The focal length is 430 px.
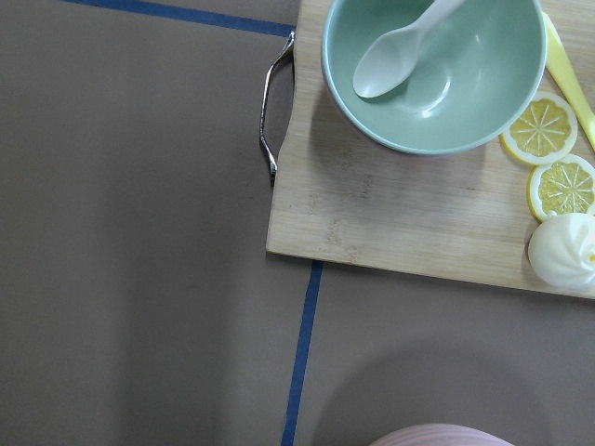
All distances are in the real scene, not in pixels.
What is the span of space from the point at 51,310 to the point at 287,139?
237 millimetres

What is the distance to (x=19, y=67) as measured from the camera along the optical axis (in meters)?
0.345

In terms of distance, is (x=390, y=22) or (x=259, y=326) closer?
(x=390, y=22)

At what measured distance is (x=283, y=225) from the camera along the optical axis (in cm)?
33.9

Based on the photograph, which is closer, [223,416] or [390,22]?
[390,22]

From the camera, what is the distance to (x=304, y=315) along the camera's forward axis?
352 mm

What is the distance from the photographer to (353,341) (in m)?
0.353

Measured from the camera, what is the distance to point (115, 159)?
34.7cm

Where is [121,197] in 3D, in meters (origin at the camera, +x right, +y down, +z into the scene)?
(-0.144, -0.020, 0.348)

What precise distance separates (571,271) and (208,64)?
31.9cm

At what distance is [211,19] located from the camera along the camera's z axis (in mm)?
345

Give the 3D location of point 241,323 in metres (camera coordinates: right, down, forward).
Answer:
(-0.047, 0.084, 0.352)

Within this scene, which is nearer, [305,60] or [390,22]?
[390,22]

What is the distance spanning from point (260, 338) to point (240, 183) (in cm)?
12.8

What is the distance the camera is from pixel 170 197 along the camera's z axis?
1.144 ft

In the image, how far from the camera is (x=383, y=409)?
1.164 ft

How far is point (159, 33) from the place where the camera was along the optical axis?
1.131 ft

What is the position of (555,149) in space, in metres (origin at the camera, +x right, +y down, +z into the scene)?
(0.201, -0.057, 0.337)

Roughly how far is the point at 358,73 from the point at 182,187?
163mm

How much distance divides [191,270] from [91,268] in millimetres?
82

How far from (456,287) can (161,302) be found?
24.1 cm
